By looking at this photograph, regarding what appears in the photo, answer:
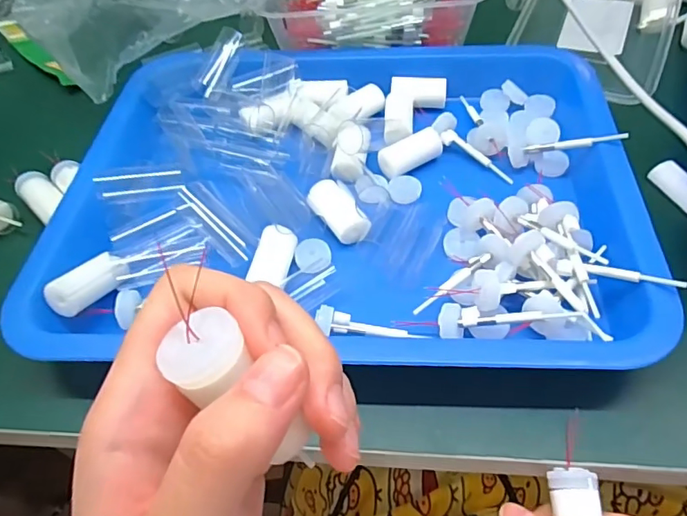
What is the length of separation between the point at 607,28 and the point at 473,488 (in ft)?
1.285

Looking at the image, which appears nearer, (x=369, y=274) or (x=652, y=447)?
(x=652, y=447)

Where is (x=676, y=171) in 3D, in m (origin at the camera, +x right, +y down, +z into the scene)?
(0.211, -0.054, 0.317)

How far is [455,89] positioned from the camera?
387mm

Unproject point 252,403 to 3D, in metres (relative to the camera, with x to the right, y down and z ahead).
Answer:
(-0.019, 0.031, 0.109)

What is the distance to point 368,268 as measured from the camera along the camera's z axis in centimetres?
29.4

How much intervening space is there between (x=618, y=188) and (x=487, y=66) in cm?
14.6

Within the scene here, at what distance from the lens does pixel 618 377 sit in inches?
9.65

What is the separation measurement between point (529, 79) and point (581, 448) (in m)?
0.261

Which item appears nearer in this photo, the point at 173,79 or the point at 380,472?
the point at 173,79

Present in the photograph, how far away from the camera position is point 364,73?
0.385m

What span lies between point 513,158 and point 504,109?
0.058 meters

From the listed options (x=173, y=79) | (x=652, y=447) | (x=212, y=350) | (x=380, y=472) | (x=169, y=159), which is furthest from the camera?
(x=380, y=472)

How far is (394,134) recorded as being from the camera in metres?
0.356

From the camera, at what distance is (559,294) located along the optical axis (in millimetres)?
253

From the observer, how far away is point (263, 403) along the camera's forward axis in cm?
11.0

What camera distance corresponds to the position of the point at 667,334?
0.729 feet

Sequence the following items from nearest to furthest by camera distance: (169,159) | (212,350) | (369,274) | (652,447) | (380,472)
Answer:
1. (212,350)
2. (652,447)
3. (369,274)
4. (169,159)
5. (380,472)

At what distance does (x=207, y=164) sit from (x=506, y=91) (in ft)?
0.712

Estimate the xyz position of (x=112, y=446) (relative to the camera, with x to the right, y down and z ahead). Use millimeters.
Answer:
(-53, 44, 121)

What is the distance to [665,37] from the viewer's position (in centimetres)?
40.2

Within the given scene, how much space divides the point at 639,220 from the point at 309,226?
0.601 feet

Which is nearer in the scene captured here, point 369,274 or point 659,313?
point 659,313
